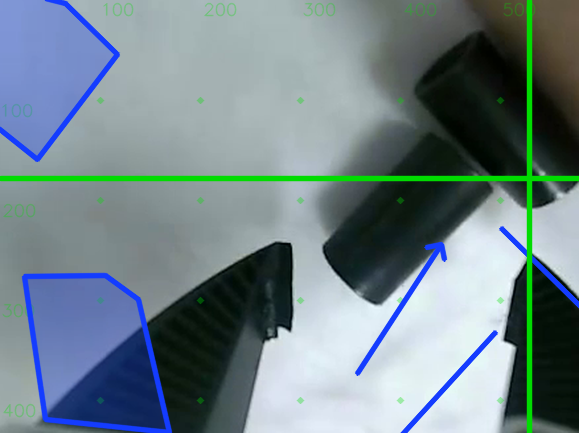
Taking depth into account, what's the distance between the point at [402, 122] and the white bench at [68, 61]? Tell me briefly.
Estimated: 70 mm.
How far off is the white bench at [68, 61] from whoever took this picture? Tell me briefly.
About 122 mm from the camera.
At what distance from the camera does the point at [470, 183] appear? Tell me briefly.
The depth is 118 mm.
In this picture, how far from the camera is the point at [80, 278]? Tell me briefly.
The point at [80, 278] sits about 136 mm away.
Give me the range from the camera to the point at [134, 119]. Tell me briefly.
Depth: 125 mm.
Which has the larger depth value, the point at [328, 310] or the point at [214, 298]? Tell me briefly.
The point at [328, 310] is deeper.
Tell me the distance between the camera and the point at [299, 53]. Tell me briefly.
The camera is 121 mm from the point at [299, 53].
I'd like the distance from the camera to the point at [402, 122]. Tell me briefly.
125 mm, roughly.
